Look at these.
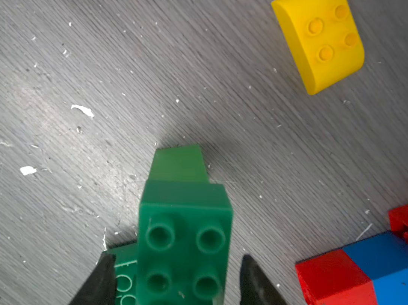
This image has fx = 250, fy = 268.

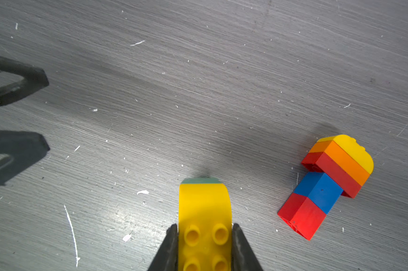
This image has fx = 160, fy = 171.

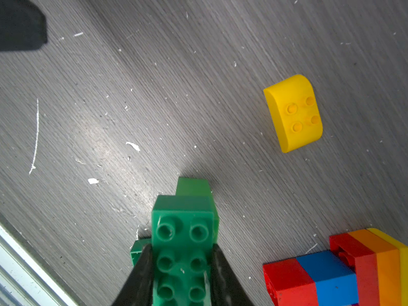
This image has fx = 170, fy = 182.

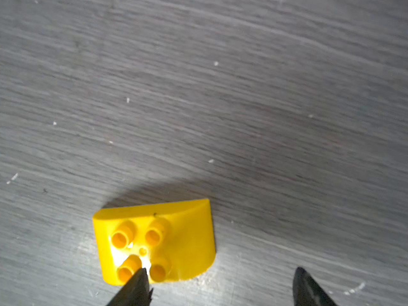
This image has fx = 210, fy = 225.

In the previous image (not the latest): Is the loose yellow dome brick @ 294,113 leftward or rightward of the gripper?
Right.
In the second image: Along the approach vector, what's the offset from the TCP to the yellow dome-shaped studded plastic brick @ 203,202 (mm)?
Roughly 9 mm.
